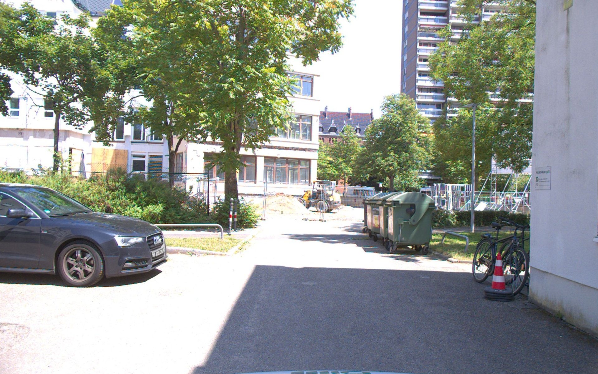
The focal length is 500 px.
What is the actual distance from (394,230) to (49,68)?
12856 mm

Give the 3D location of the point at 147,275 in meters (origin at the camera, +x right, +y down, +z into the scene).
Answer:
(-2.55, 1.42, 8.19)

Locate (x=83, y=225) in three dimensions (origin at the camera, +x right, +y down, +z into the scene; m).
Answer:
(-3.17, 0.57, 7.22)

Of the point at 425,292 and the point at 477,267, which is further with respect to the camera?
the point at 477,267

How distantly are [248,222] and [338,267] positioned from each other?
9461mm

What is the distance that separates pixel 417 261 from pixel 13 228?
25.0 ft

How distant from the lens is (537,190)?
687 centimetres

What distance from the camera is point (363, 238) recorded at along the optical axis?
1646 cm

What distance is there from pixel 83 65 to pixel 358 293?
14.4 metres

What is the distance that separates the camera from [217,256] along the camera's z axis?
1066 centimetres

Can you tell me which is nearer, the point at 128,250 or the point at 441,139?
the point at 128,250

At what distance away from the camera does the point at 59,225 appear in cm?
710

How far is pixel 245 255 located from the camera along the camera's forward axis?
1098 cm

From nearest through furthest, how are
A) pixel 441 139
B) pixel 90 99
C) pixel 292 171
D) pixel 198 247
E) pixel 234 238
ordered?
1. pixel 198 247
2. pixel 234 238
3. pixel 90 99
4. pixel 441 139
5. pixel 292 171

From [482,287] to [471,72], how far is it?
1201 cm

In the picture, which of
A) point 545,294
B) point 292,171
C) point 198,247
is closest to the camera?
point 545,294

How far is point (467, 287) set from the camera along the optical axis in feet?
26.2

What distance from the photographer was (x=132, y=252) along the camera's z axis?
284 inches

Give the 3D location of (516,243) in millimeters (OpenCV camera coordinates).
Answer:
(3151, 835, 7446)

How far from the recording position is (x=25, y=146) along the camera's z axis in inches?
1818

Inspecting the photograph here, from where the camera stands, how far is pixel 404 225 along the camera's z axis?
12.1 metres

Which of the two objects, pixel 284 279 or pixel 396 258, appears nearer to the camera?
pixel 284 279

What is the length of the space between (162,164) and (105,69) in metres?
32.4
